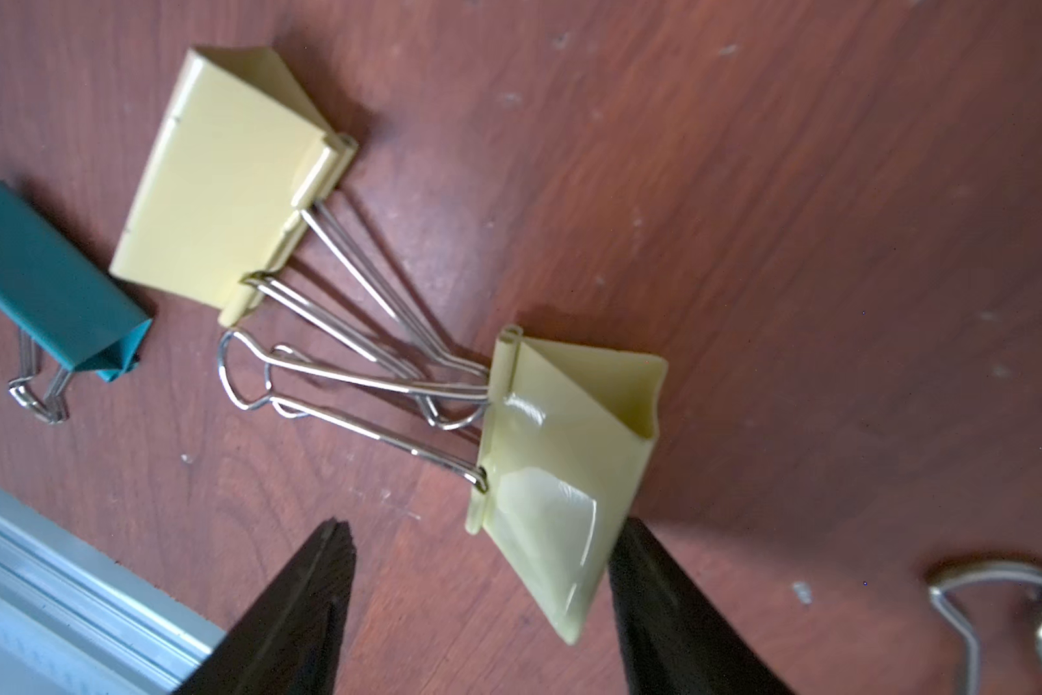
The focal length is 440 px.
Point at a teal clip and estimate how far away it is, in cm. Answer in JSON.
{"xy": [71, 311], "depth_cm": 10.8}
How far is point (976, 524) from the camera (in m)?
0.082
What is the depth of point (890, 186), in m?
0.066
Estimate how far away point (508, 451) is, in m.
0.094
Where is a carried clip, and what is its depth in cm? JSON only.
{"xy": [249, 160], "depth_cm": 7.7}
